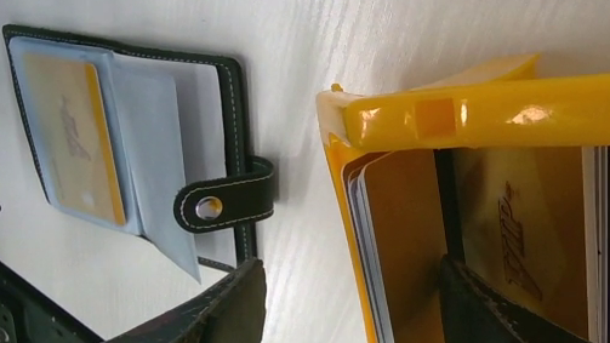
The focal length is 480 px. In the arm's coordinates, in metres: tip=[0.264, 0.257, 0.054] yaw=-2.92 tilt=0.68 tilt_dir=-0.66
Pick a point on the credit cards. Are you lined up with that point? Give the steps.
Credit cards: pixel (402, 298)
Where the gripper would land if it went straight down: (403, 222)
Gap right in the picture ~ 0.023 m
Gap up in the picture ~ 0.006 m (as if seen from straight overhead; perspective puts the point's pixel below the landing spot)
Picture right, in the arm's axes = (cos(yaw), sin(yaw)) = (cos(-2.92), sin(-2.92)) = (-0.976, -0.220)
Picture up, in the arm's axes = (-sin(yaw), cos(yaw)) = (0.220, -0.976)
Move = gap right * picture right + gap up * picture up = 0.023 * (-0.976, -0.220) + 0.006 * (0.220, -0.976) = (-0.021, -0.011) m
Goal = tip + move = (0.264, 0.257) + (-0.021, -0.011) = (0.243, 0.246) m
Length of the move = sqrt((-0.021)**2 + (-0.011)**2) = 0.024 m
Lined up (within 0.02 m)? 0.024 >= 0.02, so no
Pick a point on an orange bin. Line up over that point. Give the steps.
Orange bin: pixel (546, 103)
Where the gripper would land if it went straight down: (403, 222)
Gap right in the picture ~ 0.054 m
Gap up in the picture ~ 0.061 m
Picture right, in the arm's axes = (cos(yaw), sin(yaw)) = (cos(-2.92), sin(-2.92)) = (-0.976, -0.220)
Picture up, in the arm's axes = (-sin(yaw), cos(yaw)) = (0.220, -0.976)
Move = gap right * picture right + gap up * picture up = 0.054 * (-0.976, -0.220) + 0.061 * (0.220, -0.976) = (-0.039, -0.071) m
Goal = tip + move = (0.264, 0.257) + (-0.039, -0.071) = (0.225, 0.186) m
Length of the move = sqrt((-0.039)**2 + (-0.071)**2) = 0.081 m
Already lined up (within 0.02 m)? 0.081 >= 0.02, so no
